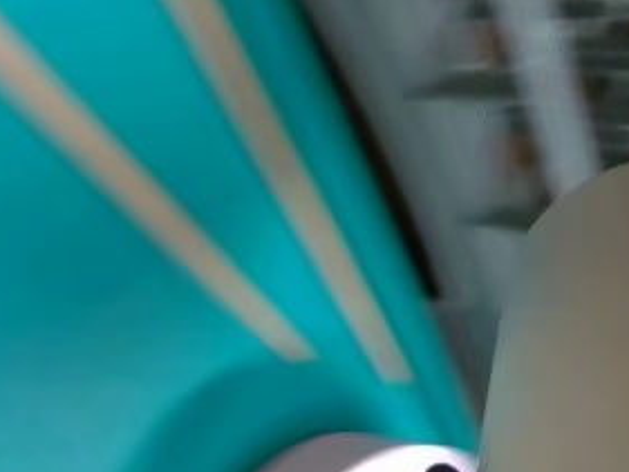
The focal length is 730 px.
Q1. How much further from the lens than the point at (578, 262) is the point at (278, 323)? In cm, please. Roughly is fine.
A1. 18 centimetres

Q2. Determine whether the point at (216, 394) is located at a distance greater than 20 centimetres from the camera. Yes or no?
A2. yes

Q3. Out of the point at (621, 104) and the point at (137, 224), which is closer in?
A3. the point at (137, 224)

Q4. If you measured straight from the point at (621, 104) to the point at (137, 224) with a ruler, what would you get? In cm, please. Roughly is fine.
A4. 26 centimetres

Q5. what is distance of the point at (68, 374) to the camera
In cm, please. Roughly is fine.
A5. 23 centimetres

Q6. Estimate, in the real 3D scene, the distance from the point at (350, 115) to the point at (578, 262). In cm, please. Roughly is fine.
A6. 17 centimetres

Q7. I need to know: is the point at (350, 115) over 51 centimetres from the camera? Yes or no?
A7. no

